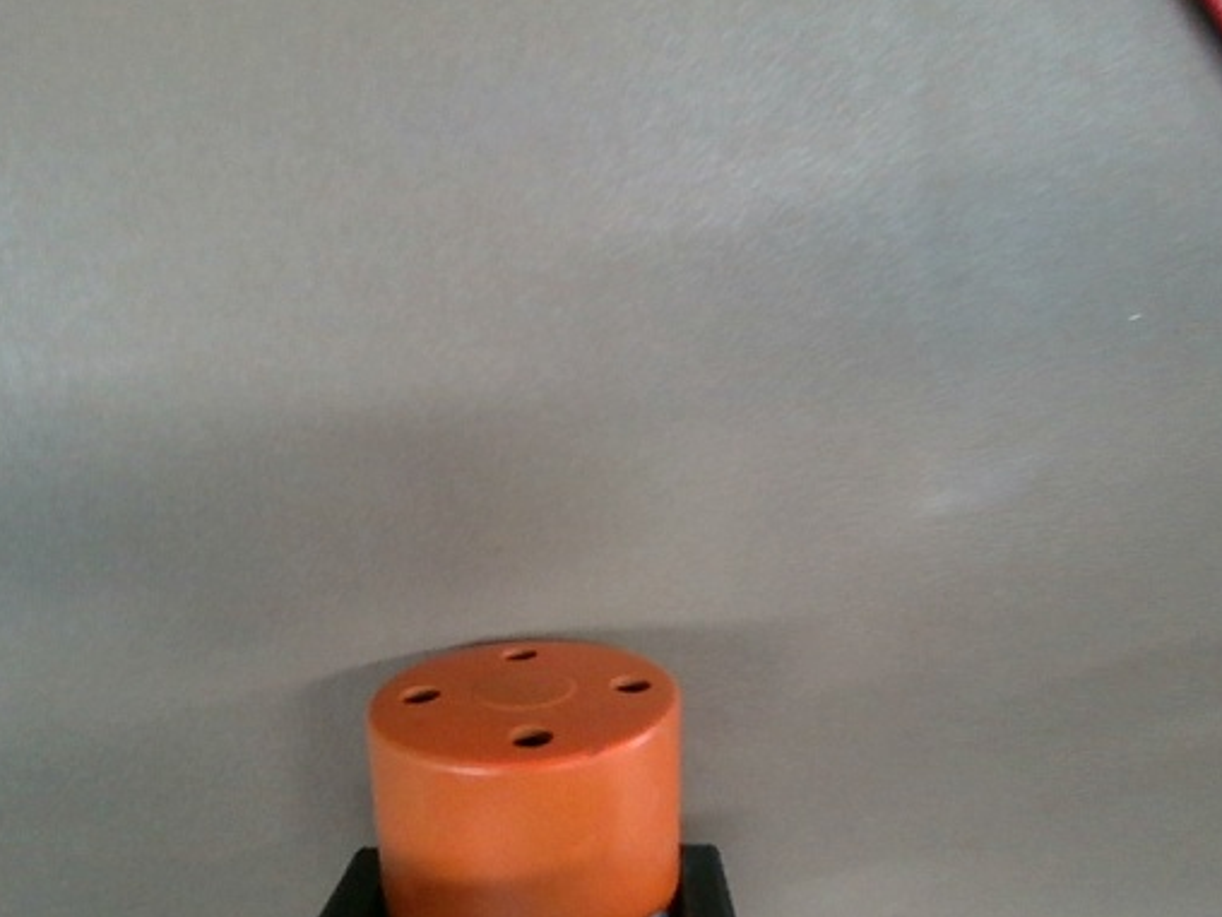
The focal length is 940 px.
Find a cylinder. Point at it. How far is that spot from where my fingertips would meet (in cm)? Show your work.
Where the fingertips would meet: at (538, 897), depth ~ 16.4 cm
Cylinder: at (525, 788), depth ~ 11.6 cm
Ahead = object depth - fingertip depth = 11.6 - 16.4 = -4.8 cm
Right of the fingertips ~ 0.1 cm
Down from the fingertips ~ -3.2 cm
Total distance = sqrt(ahead**2 + right**2 + down**2) = sqrt((-4.8)**2 + 0.1**2 + (-3.2)**2) = 5.8 cm
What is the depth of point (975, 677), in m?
0.171
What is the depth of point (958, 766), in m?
0.175
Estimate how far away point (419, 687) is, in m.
0.140
